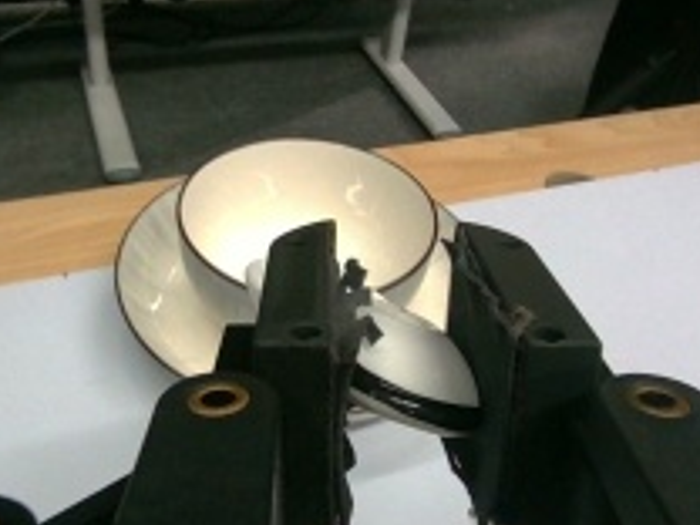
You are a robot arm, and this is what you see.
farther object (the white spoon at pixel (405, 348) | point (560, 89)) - point (560, 89)
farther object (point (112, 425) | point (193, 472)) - point (112, 425)
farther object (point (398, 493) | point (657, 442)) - point (398, 493)
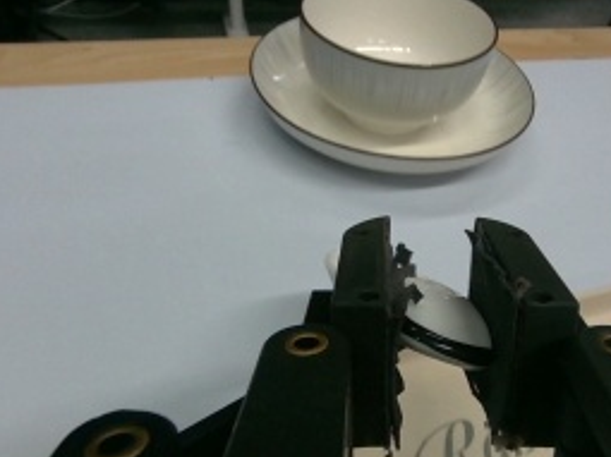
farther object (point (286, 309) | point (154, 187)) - point (154, 187)
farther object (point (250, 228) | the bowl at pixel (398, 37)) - the bowl at pixel (398, 37)
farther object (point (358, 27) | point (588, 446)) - point (358, 27)
